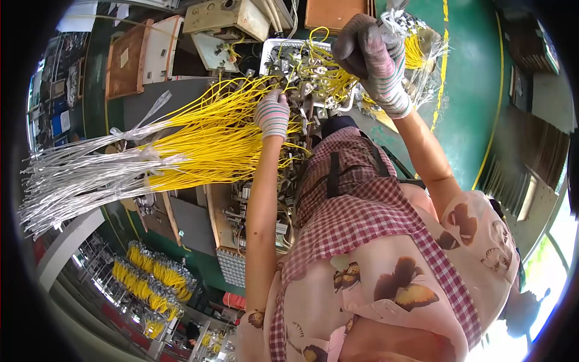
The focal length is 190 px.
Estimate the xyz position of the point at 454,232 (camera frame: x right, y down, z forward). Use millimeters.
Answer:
(197, 73, 166)

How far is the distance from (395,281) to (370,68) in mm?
218

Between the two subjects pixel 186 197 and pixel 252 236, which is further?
pixel 186 197

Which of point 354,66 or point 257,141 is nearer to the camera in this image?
point 354,66

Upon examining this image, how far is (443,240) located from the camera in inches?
6.52

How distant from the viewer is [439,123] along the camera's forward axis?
114.9 centimetres

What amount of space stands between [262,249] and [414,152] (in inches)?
12.62

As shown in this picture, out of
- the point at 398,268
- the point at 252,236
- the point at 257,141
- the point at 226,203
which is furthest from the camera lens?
the point at 226,203

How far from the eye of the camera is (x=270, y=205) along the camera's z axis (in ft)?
1.260

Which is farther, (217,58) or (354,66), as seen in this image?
(217,58)

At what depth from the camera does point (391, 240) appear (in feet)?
0.627

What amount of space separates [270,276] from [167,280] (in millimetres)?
3229

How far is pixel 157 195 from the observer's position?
894 mm

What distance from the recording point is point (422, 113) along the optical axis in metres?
1.128

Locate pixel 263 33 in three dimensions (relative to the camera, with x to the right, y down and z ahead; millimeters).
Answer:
(-203, -805, 813)

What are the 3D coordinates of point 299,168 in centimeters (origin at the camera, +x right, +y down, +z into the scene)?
(0.3, -2.6, 66.4)

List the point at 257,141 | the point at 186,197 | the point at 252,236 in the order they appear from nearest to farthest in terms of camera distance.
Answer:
the point at 252,236, the point at 257,141, the point at 186,197

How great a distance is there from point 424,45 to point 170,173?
1807mm

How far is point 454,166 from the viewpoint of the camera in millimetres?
1300

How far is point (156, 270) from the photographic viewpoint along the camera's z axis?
2217 millimetres

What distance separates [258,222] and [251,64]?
132.2cm

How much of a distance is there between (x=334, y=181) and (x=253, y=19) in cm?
83.8

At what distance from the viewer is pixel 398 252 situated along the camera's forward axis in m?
0.177
